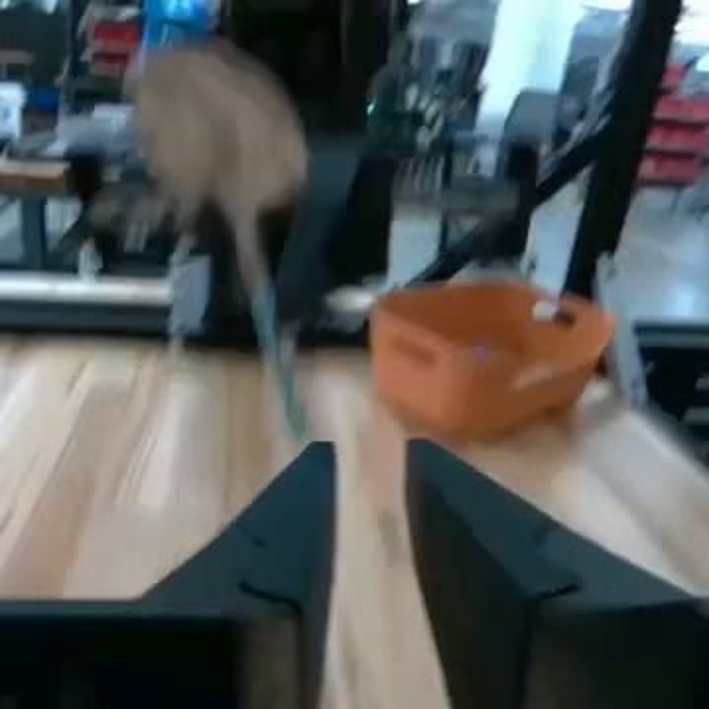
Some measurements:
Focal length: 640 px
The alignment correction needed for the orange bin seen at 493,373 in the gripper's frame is 11.4 centimetres right and 11.1 centimetres down.
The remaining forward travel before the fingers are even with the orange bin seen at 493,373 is 33.3 centimetres.
